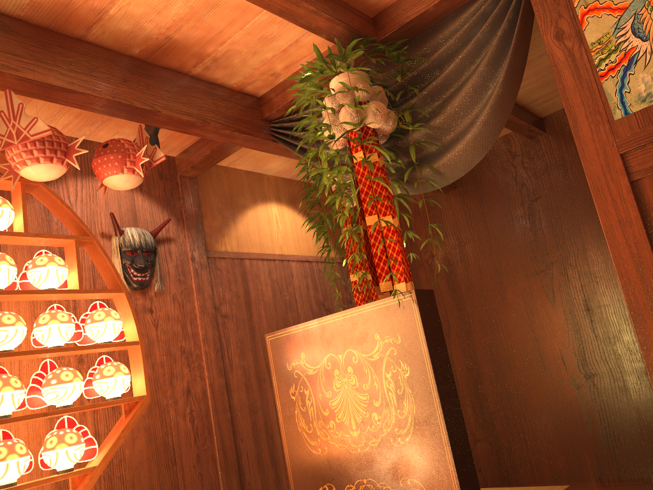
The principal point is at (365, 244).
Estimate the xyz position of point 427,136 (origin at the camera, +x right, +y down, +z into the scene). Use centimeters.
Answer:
(27, -47, 243)

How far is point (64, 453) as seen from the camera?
197cm

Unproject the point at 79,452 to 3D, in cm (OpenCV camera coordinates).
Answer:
(-102, 74, 201)

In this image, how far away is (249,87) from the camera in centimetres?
293

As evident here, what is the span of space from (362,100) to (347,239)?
590mm

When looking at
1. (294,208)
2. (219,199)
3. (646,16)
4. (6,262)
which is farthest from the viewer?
(294,208)

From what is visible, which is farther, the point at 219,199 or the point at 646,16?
the point at 219,199

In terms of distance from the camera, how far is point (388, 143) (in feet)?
8.30

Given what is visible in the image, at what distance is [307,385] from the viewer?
2.37 m

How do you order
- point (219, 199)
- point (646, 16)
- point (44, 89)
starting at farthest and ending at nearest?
point (219, 199)
point (44, 89)
point (646, 16)

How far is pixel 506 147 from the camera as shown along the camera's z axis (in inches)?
170

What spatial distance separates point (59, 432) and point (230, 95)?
1.73m

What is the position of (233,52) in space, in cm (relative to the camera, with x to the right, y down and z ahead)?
(-61, -89, 262)

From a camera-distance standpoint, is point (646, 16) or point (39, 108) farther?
point (39, 108)

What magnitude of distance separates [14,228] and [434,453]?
179cm

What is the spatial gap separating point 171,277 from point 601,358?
2.83 m

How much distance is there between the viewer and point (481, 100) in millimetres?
2321

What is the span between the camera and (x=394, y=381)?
6.98ft

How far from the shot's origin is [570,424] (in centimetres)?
391

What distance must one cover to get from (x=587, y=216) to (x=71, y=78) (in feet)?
10.5

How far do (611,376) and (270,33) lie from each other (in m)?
3.01

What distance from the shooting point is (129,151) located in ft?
7.23

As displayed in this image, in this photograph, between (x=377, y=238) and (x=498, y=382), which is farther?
(x=498, y=382)
